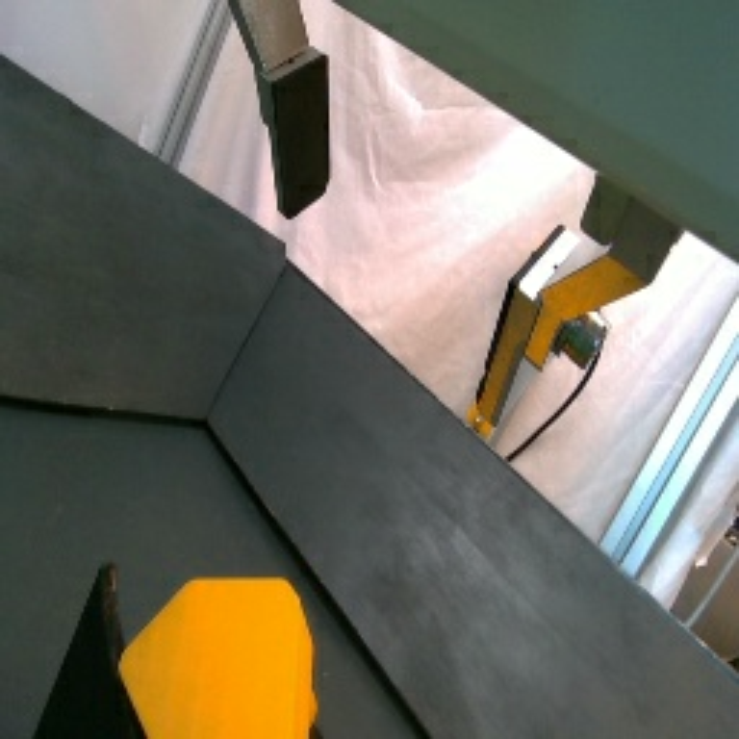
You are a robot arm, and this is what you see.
pixel <711, 330> depth estimate (centimeters) ... 46.7
which farther pixel <561, 171> or pixel <552, 593> ... pixel <561, 171>
pixel <241, 197> depth value (centimeters) ... 85.3
camera depth of pixel <359, 659> (centimeters) ... 36.2
pixel <451, 249>/pixel <679, 353> farther from lens ... pixel <451, 249>
